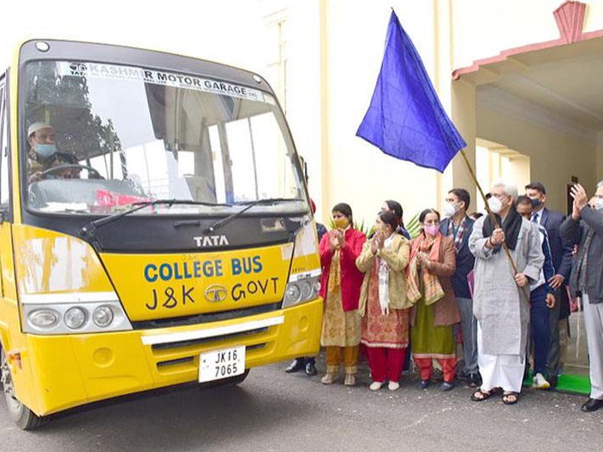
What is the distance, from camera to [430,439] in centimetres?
415

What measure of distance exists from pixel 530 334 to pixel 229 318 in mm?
2811

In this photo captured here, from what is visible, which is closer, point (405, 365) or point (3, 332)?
point (3, 332)

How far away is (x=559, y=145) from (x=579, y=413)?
9.36 metres

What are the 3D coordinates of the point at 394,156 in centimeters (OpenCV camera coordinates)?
(78, -58, 506)

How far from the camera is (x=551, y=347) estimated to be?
5.31m

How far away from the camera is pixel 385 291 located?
530cm

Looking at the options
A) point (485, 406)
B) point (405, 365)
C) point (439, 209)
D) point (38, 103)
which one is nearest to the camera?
point (38, 103)

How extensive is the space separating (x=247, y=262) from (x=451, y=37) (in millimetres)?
4801

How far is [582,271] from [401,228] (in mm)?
1635

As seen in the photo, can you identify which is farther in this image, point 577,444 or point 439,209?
point 439,209

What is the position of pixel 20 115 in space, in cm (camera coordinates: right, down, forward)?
(-175, -69, 381)

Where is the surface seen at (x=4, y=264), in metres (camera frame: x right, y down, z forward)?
(-1.94, 0.25, 3.99)

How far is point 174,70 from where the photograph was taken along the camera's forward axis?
4356mm

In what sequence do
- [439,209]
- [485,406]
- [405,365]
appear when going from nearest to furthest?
1. [485,406]
2. [405,365]
3. [439,209]

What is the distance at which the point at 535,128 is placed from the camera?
11868mm

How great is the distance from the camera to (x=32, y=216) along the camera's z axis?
11.9 ft

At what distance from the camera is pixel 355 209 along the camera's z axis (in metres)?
8.72

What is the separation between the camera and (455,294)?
18.0 feet

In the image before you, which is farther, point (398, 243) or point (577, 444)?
point (398, 243)

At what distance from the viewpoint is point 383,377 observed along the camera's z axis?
548 cm

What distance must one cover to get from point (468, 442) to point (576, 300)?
2.26 metres

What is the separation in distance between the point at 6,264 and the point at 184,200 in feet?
3.97
